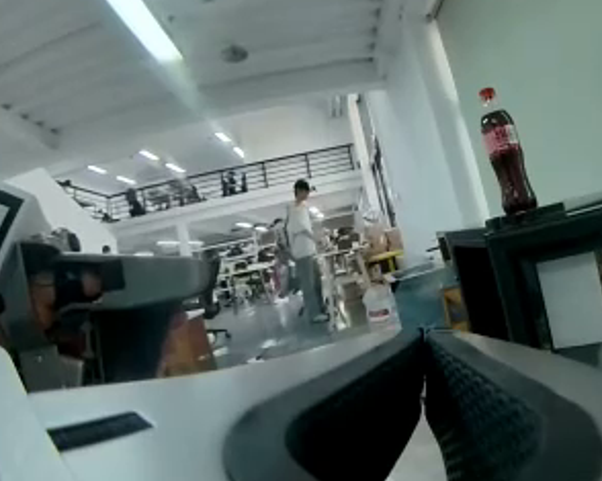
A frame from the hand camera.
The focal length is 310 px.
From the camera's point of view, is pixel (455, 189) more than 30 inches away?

Yes.

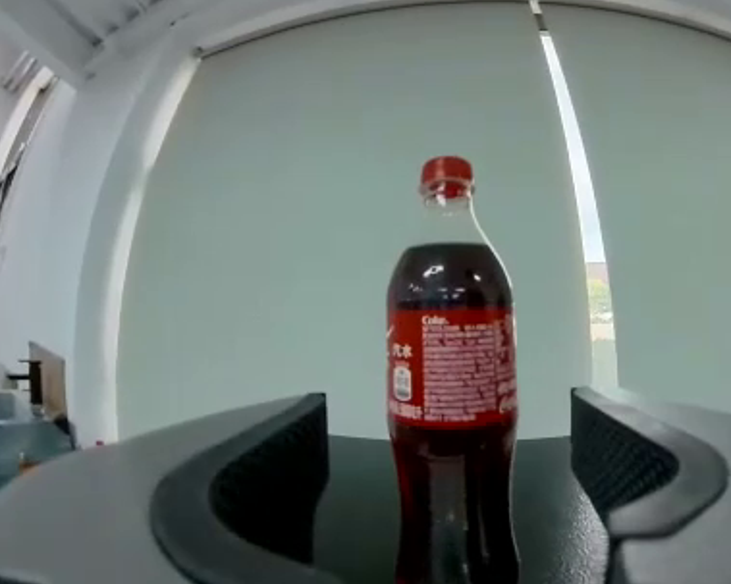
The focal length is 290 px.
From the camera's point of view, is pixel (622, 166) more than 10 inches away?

Yes.

